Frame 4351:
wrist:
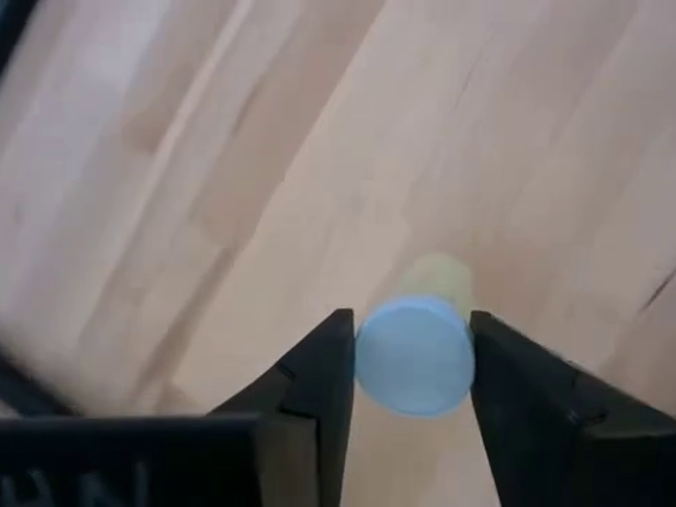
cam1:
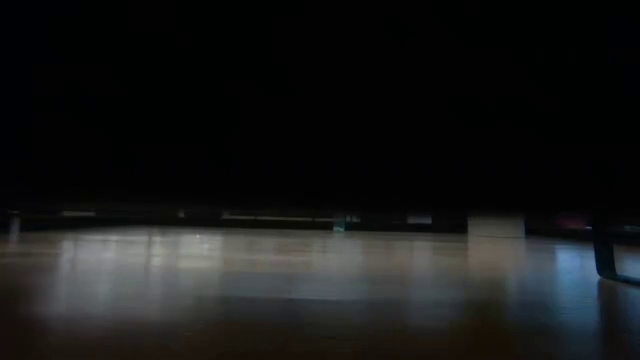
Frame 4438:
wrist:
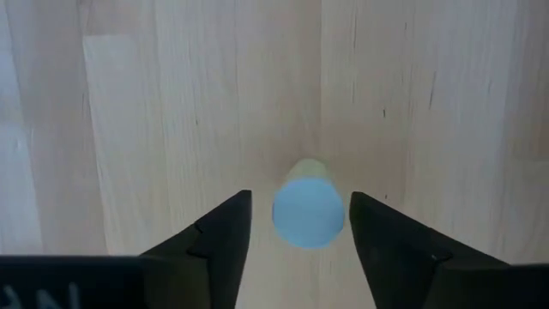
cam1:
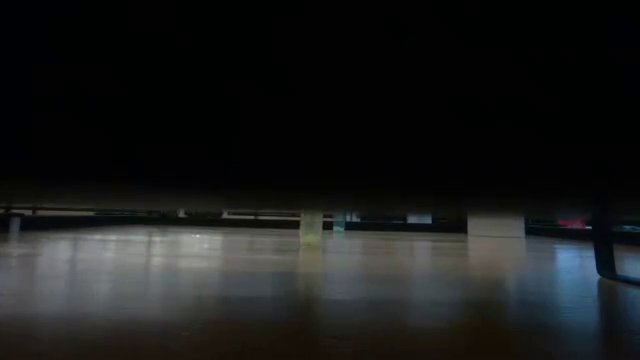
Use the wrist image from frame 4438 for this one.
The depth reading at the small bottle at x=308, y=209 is 98mm.
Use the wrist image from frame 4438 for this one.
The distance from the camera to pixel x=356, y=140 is 153mm.
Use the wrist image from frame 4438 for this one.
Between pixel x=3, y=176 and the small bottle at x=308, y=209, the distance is 213mm.
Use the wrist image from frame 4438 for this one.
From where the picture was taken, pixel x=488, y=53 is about 138mm away.
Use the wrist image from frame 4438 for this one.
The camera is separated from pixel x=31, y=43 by 167mm.
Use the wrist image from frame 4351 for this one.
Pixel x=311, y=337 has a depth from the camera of 90mm.
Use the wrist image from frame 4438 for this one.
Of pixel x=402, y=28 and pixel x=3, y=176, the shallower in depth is pixel x=402, y=28.
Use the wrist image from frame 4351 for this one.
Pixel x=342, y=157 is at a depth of 303mm.
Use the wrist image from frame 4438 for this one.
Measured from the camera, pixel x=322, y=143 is 155mm away.
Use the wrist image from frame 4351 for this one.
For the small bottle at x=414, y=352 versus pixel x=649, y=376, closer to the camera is the small bottle at x=414, y=352.
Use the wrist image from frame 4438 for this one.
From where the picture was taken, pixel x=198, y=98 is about 160mm away.
